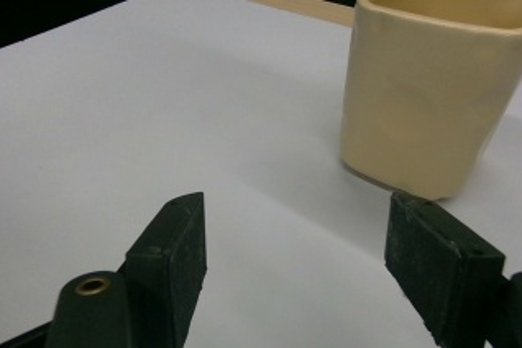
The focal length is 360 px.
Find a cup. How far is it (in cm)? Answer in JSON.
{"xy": [442, 53], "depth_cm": 15.5}
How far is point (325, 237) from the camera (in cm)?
21.1
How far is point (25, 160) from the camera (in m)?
0.275
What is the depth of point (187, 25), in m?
0.428
